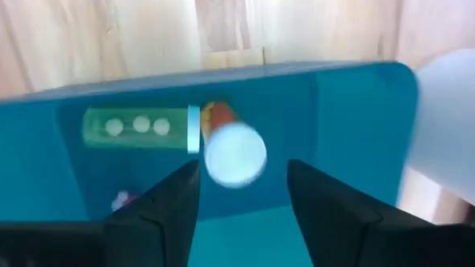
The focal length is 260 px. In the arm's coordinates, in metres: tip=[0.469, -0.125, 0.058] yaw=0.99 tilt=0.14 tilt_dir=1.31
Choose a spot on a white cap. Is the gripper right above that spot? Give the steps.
White cap: pixel (236, 152)
Where the gripper would land: (246, 168)
Gap right in the picture ≈ -0.005 m
Gap up in the picture ≈ 0.008 m
Picture right, in the arm's axes = (cos(yaw), sin(yaw)) = (cos(0.99), sin(0.99)) = (0.549, 0.836)
Picture up, in the arm's axes = (-sin(yaw), cos(yaw)) = (-0.836, 0.549)
Move = gap right * picture right + gap up * picture up = -0.005 * (0.549, 0.836) + 0.008 * (-0.836, 0.549) = (-0.009, 0.000) m
New position = tip + move = (0.469, -0.125) + (-0.009, 0.000) = (0.460, -0.125) m
Distance to move = sqrt((-0.009)^2 + 0.000^2) = 0.009 m
Lined up (within 0.02 m)? 0.009 < 0.02, so yes
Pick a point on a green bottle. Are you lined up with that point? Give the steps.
Green bottle: pixel (117, 127)
Where the gripper would land: (246, 168)
Gap right in the picture ≈ -0.064 m
Gap up in the picture ≈ 0.003 m
Picture right, in the arm's axes = (cos(yaw), sin(yaw)) = (cos(0.99), sin(0.99)) = (0.549, 0.836)
Picture up, in the arm's axes = (-sin(yaw), cos(yaw)) = (-0.836, 0.549)
Move = gap right * picture right + gap up * picture up = -0.064 * (0.549, 0.836) + 0.003 * (-0.836, 0.549) = (-0.038, -0.052) m
New position = tip + move = (0.469, -0.125) + (-0.038, -0.052) = (0.431, -0.177) m
Distance to move = sqrt((-0.038)^2 + (-0.052)^2) = 0.064 m
Lined up (within 0.02 m)? 0.064 >= 0.02, so no
